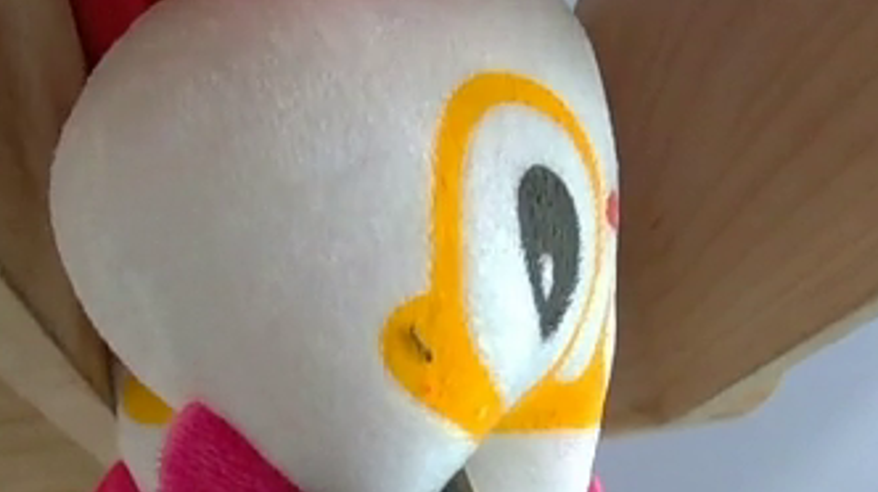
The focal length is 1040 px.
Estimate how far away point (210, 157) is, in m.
0.105
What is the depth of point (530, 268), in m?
0.116
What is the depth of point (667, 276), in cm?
41.3
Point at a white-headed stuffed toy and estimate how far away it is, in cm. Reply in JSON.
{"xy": [334, 197], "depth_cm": 10.6}
